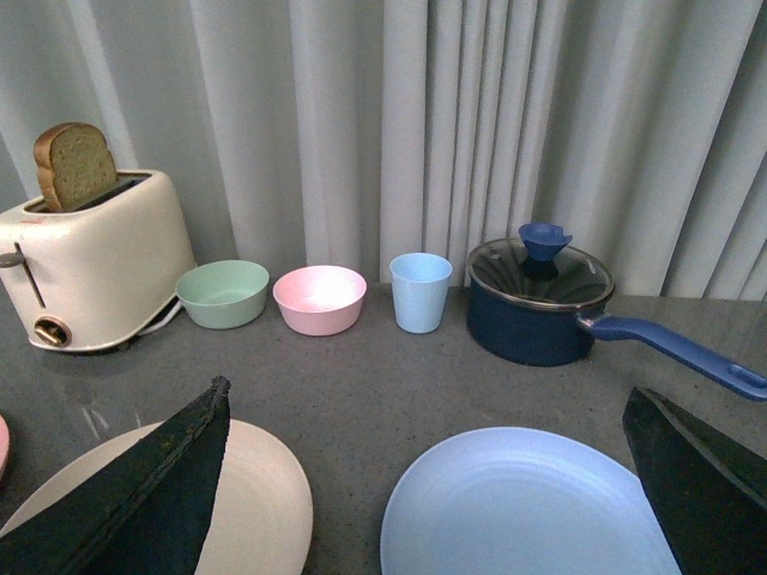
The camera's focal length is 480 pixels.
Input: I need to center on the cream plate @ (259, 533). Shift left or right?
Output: Relative to the end effector, the cream plate @ (259, 533) falls on the left.
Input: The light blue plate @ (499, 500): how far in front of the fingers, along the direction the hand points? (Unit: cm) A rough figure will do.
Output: Along where the gripper points, the separation between its tips and the light blue plate @ (499, 500) is 18 centimetres.
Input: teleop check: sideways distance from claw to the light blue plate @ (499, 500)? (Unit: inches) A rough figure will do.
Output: Seen from the wrist camera, the light blue plate @ (499, 500) is offset from the fingertips by 3 inches to the right.
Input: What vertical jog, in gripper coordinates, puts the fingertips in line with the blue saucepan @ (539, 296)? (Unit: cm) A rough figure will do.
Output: The up/down move of the end effector in its own frame that lines it up with the blue saucepan @ (539, 296) is 19 centimetres down.
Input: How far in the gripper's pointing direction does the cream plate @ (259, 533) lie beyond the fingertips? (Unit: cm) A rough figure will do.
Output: For the fingertips to be even with the cream plate @ (259, 533), the arm must advance 14 centimetres.
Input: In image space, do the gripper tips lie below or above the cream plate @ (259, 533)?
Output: In the frame, the gripper tips are above the cream plate @ (259, 533).
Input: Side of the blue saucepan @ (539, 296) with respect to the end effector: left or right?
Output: The side of the gripper that the blue saucepan @ (539, 296) is on is the right.
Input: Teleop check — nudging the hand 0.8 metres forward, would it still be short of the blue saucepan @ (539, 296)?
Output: nope
